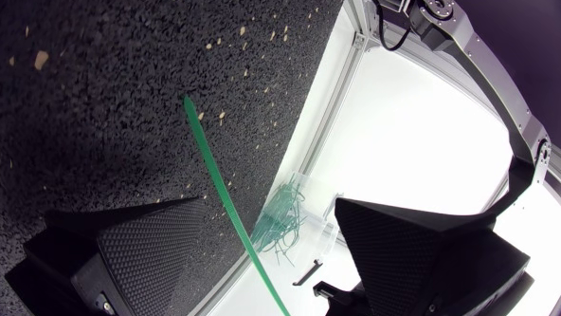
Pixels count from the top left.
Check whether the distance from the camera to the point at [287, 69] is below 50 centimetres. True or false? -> true
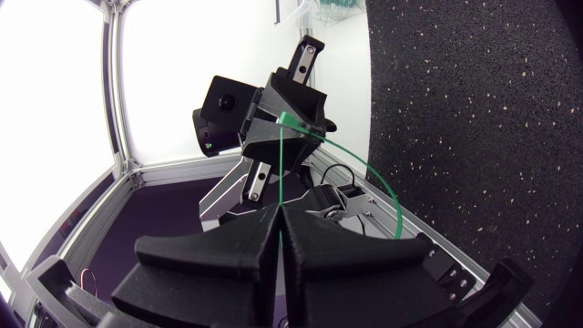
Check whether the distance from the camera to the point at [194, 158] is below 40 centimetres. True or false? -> false
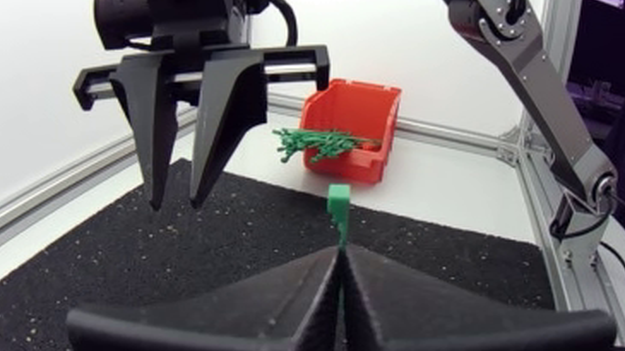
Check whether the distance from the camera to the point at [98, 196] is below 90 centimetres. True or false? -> true
